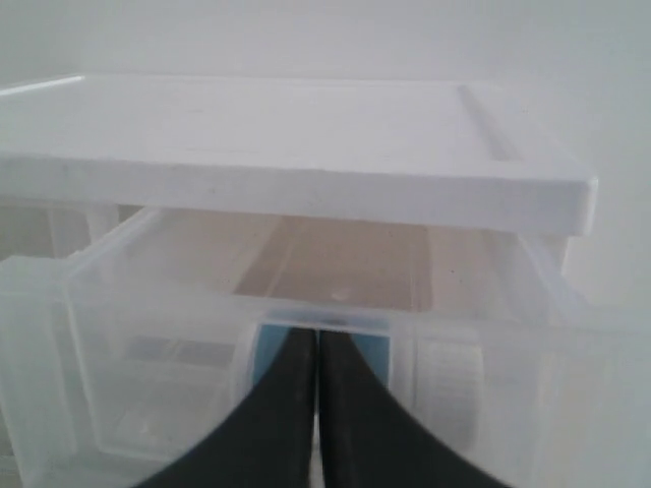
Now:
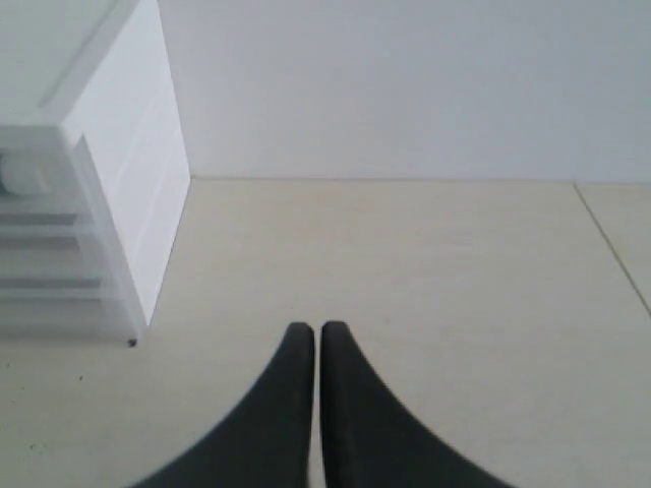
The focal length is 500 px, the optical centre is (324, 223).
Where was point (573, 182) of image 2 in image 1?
out of view
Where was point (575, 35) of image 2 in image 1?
out of view
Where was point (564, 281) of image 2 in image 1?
out of view
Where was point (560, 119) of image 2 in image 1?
out of view
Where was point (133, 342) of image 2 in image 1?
out of view
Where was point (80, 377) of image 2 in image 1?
out of view
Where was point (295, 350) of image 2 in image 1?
on the gripper
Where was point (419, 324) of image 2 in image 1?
out of view
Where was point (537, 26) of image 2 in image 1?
out of view
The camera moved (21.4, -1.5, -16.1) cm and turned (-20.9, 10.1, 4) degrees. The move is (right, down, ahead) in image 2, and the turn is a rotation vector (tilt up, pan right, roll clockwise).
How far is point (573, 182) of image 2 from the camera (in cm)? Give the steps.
Same point in image 1: out of view, so can't triangulate
Depth by eye: about 66.8 cm
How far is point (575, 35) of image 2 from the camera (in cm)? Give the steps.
Same point in image 1: out of view, so can't triangulate
Depth by eye: about 52.5 cm
